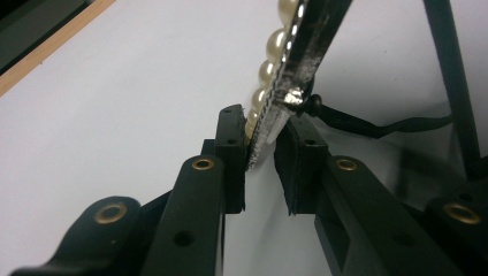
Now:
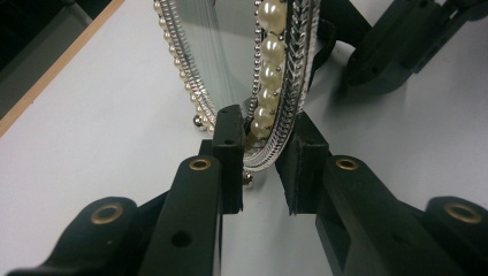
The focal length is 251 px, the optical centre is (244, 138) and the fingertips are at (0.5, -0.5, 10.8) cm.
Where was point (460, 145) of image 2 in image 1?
out of view
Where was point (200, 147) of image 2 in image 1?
[281, 130]
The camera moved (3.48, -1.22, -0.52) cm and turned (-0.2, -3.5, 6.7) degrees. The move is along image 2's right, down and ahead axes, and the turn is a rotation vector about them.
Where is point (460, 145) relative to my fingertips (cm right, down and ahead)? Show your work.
Match in image 1: out of view, so can't triangulate
Depth by eye: about 11.5 cm
Right of the camera: about 10.1 cm
Down from the camera: about 0.3 cm
Offset = (right, down, depth) - fingertips = (10.1, 0.3, 11.5) - (0.5, -0.5, 10.8) = (9.6, 0.8, 0.7) cm
Between the fingers? no
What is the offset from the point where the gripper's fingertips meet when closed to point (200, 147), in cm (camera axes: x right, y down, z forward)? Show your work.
Match in image 1: (281, 130)
Lens distortion: small
With the camera's turn undone = (281, 130) rotated by (0.2, 3.5, -6.7) degrees = (296, 124)
Disparity in x = 296 - 200 = 96 px
Pixels from centre = 296 - 244 = 52 px
Depth = (focal length * move right - pixels from centre * move ahead) / disparity = (251 * 3.48 - 52 * (-0.52)) / 96 = (873.48 - (-27.04)) / 96 = 900.52 / 96 = 9.4 cm
Right of the camera = (x - centre x) * depth / focal length = (200 - 244) * 9.4 / 251 = -1.6 cm
Down from the camera = (y - centre y) * depth / focal length = (147 - 138) * 9.4 / 251 = 0.3 cm
Offset = (right, down, depth) - fingertips = (-1.6, 0.3, 9.4) - (0.5, -0.5, 10.8) = (-2.1, 0.8, -1.4) cm
Between the fingers? maybe
